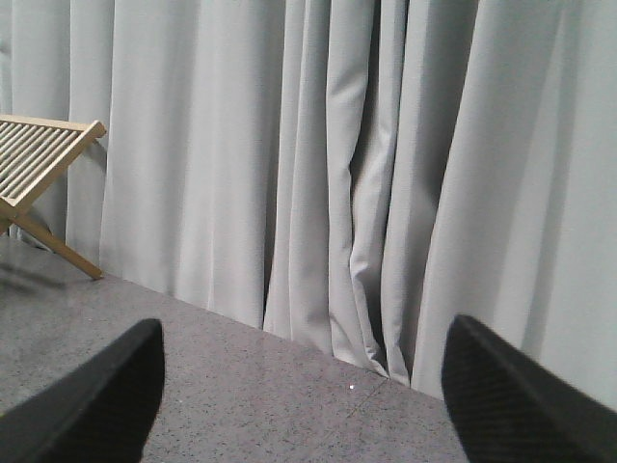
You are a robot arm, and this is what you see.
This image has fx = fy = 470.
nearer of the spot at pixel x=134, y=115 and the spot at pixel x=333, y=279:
spot at pixel x=333, y=279
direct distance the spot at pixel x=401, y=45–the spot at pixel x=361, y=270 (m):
0.26
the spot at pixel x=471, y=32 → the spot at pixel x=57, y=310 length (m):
0.67
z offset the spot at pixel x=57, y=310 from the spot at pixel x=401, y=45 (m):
0.18
